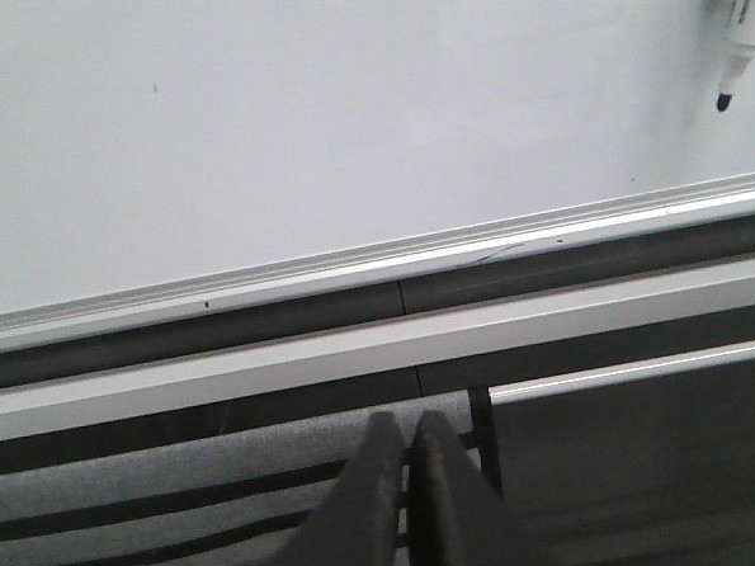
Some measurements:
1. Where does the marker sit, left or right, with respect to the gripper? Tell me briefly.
Right for the marker.
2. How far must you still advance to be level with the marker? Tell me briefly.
13.6 centimetres from the fingertips.
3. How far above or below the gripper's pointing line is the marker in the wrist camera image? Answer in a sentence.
It's 7.9 centimetres up.
